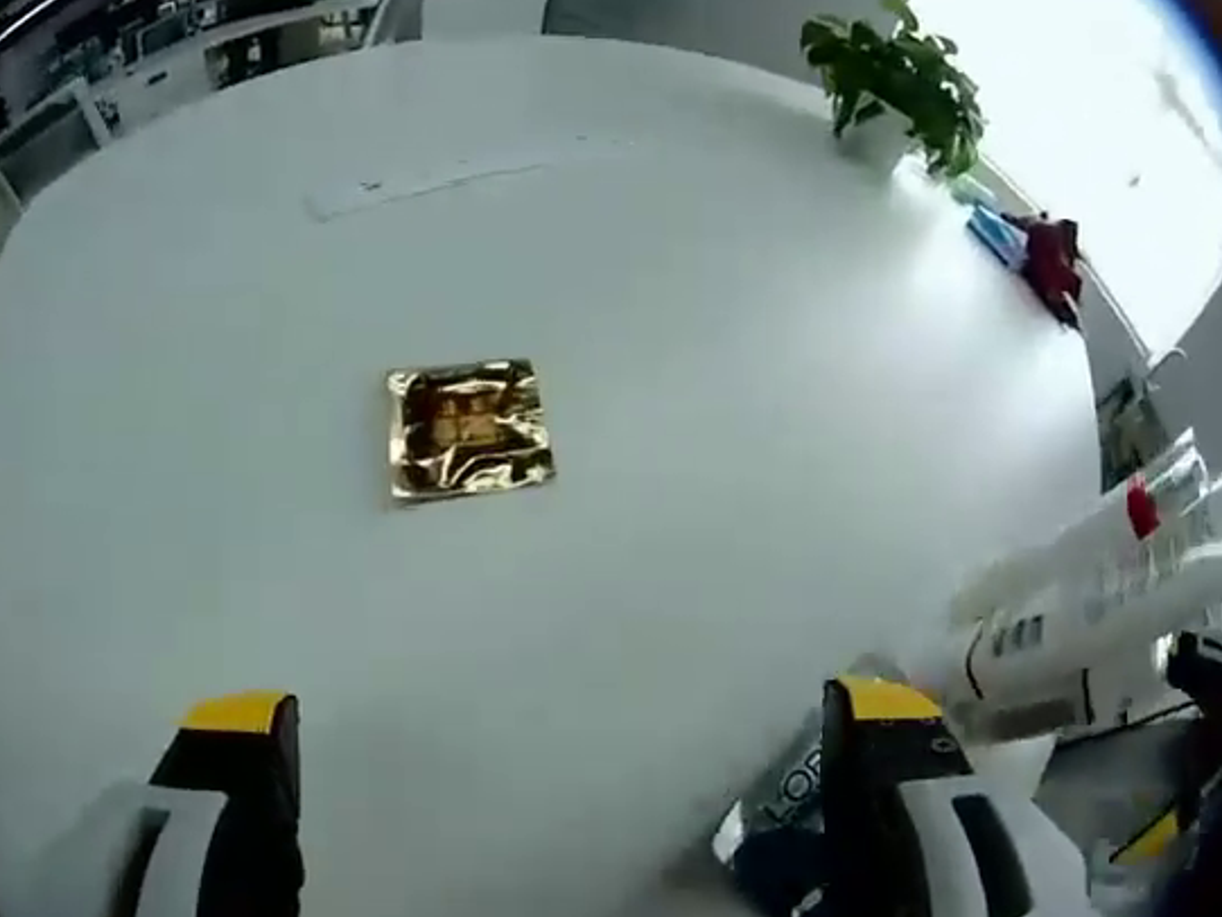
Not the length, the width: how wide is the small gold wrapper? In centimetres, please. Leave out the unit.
6.3
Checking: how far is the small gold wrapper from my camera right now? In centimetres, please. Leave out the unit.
18.8
